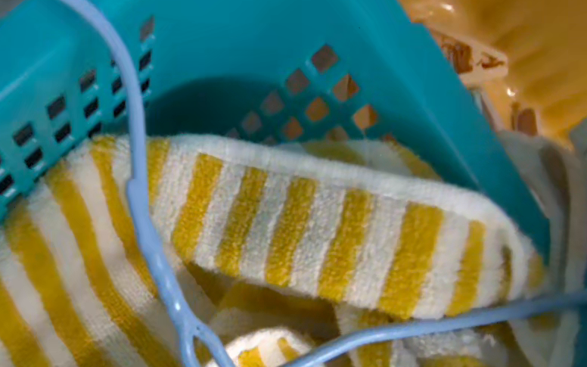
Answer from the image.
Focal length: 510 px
Find the depth of the striped towel at pixel column 53, row 342. No need to be exact. Answer in a sentence. The depth at the striped towel at pixel column 53, row 342 is 141 millimetres.
Check whether the distance from the camera to the surface at column 340, row 58 is below 80 millimetres. No.
What depth would a depth sensor at the camera report for the surface at column 427, row 156? No need to be exact. Answer in a sentence. From the viewpoint of this photo, the surface at column 427, row 156 is 170 millimetres away.
am i right that the surface at column 150, row 186 is further from camera than the surface at column 170, row 82 No.
Depth of the surface at column 173, row 69 from the viewer? No need to be exact. Answer in a sentence. The camera sees the surface at column 173, row 69 at a depth of 172 millimetres.
Measure the surface at column 170, row 82 to the striped towel at pixel column 53, row 342, straight line. No need to be exact. Answer in a sentence. The actual distance between the surface at column 170, row 82 and the striped towel at pixel column 53, row 342 is close to 89 millimetres.
Say which is nearer to the lens: the surface at column 18, row 90 or the surface at column 130, row 216. Answer in a sentence. Measured from the camera, the closer of the surface at column 18, row 90 and the surface at column 130, row 216 is the surface at column 18, row 90.
Estimate the distance that separates the surface at column 427, row 156 and the surface at column 340, row 58. No need to be exact. Answer in a sentence. distance from the surface at column 427, row 156 to the surface at column 340, row 58 is roughly 39 millimetres
